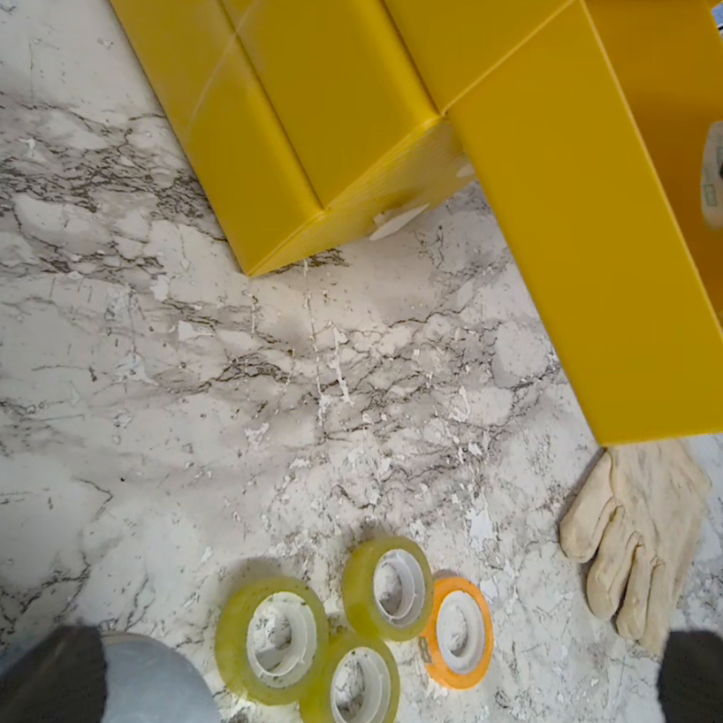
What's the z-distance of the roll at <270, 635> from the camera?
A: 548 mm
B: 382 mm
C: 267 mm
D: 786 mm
C

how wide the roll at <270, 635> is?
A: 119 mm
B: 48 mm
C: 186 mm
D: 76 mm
B

